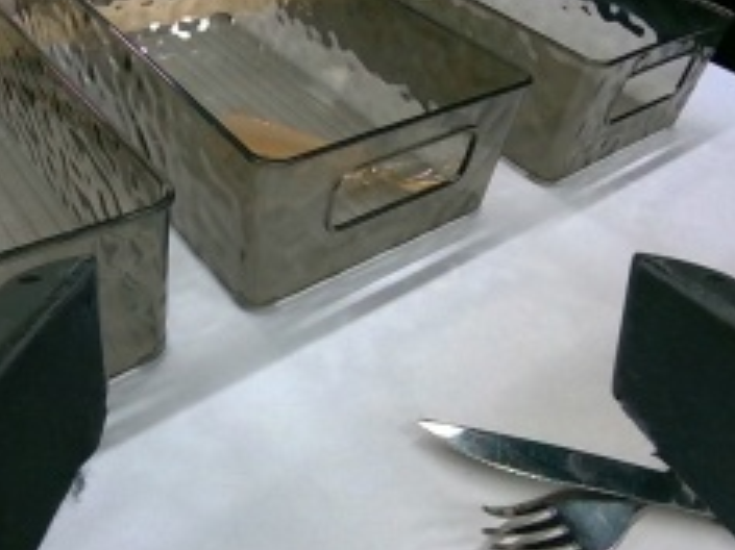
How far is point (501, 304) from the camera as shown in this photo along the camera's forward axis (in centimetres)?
31.3

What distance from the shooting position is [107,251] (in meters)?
0.201

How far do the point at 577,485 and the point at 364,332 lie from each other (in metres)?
0.098

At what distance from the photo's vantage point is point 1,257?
17.7cm

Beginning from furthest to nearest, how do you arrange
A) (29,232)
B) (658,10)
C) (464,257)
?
(658,10), (464,257), (29,232)

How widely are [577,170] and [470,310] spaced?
0.475ft

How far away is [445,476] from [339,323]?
7.7 cm

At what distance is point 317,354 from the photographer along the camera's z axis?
0.273m

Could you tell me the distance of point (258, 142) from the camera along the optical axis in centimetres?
36.3

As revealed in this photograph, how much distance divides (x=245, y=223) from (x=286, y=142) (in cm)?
13.1

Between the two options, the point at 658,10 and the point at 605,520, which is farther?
the point at 658,10

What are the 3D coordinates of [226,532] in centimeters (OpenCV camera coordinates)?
(-4.5, 8.1, 21.4)

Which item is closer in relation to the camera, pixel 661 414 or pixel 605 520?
pixel 661 414

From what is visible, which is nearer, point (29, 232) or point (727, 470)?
point (727, 470)

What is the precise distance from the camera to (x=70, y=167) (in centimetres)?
27.7

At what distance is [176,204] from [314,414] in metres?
0.113

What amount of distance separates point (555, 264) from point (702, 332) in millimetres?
260

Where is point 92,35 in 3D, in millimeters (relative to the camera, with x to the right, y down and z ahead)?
(-128, -111, 301)

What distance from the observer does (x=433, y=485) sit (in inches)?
9.48

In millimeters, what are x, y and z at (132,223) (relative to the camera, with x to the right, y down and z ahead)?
(-71, -16, 200)

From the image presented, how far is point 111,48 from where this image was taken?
0.290 metres

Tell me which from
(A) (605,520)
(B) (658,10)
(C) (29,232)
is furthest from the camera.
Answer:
(B) (658,10)

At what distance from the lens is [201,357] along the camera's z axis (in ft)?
0.857
